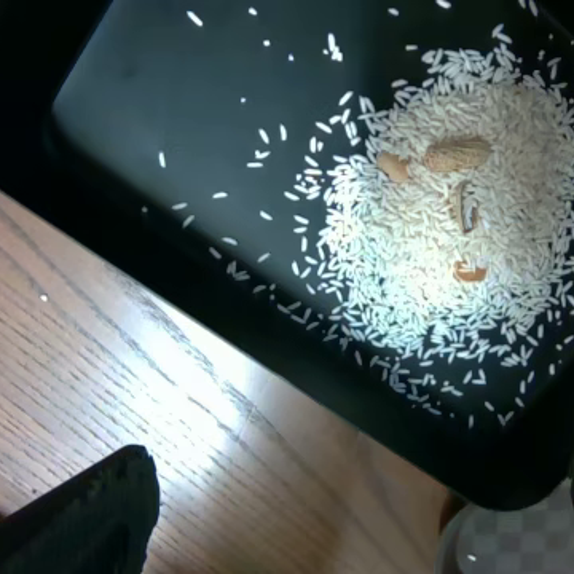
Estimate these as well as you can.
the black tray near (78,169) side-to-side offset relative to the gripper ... Left 4.7 inches.
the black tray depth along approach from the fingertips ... 5.7 inches.
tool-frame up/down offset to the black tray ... Up 0.9 inches.
